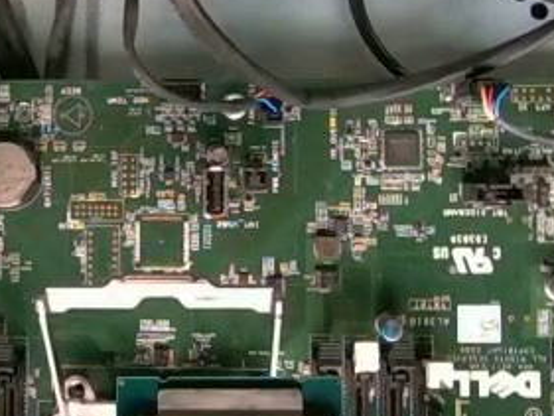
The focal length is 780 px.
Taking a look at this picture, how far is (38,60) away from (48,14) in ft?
0.052

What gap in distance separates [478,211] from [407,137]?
3.1 centimetres

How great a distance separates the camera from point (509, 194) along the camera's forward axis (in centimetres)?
24.2

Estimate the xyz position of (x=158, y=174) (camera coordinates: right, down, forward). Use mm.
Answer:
(-37, -10, 241)

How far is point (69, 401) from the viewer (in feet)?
0.743

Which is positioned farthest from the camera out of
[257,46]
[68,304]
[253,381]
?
[257,46]

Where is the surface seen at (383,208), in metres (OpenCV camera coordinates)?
(0.032, 0.000, 0.247)

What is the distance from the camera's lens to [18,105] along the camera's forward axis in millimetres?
237

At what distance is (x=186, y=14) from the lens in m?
0.177

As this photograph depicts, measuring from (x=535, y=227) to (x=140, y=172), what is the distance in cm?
12.2

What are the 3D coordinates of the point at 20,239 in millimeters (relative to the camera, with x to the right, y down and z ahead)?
(-80, 10, 237)

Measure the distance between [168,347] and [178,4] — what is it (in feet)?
0.365

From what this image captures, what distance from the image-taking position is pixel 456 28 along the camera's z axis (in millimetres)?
261

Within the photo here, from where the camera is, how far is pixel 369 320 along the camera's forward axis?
24.6 centimetres

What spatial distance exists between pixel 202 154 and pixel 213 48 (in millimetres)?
59

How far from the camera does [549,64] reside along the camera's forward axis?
0.265m

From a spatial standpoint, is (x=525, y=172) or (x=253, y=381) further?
(x=525, y=172)

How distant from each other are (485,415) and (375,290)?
1.94 inches

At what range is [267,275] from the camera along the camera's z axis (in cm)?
24.3

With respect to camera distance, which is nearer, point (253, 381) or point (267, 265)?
point (253, 381)

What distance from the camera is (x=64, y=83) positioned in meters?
0.238

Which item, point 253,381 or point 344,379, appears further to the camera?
point 344,379

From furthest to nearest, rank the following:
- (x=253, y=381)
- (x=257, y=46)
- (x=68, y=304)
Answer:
(x=257, y=46) → (x=68, y=304) → (x=253, y=381)
